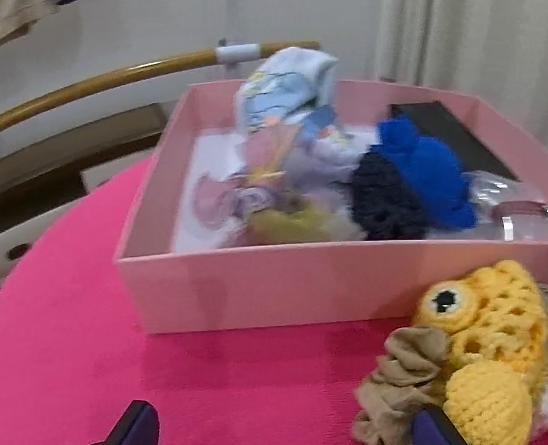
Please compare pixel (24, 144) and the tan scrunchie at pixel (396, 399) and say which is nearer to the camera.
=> tan scrunchie at pixel (396, 399)
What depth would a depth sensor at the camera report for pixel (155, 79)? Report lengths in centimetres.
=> 130.5
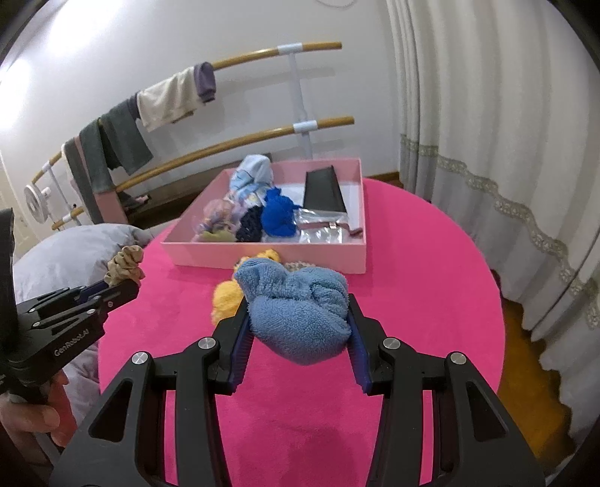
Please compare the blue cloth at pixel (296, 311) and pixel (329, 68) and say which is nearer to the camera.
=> blue cloth at pixel (296, 311)
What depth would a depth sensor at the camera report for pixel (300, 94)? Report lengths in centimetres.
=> 113.2
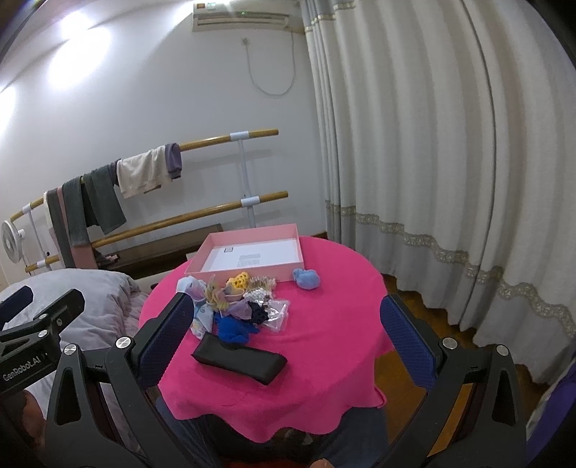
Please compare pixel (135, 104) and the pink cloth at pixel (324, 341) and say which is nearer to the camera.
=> pink cloth at pixel (324, 341)
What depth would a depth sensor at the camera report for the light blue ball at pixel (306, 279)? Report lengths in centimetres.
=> 46.0
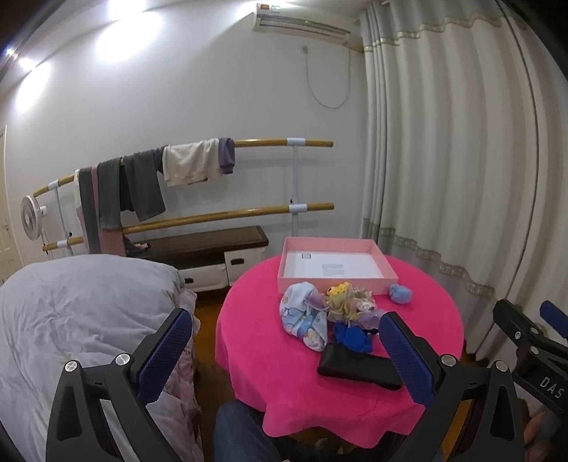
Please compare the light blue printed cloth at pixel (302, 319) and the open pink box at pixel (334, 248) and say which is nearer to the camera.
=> light blue printed cloth
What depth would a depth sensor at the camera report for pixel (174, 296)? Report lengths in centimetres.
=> 66.7
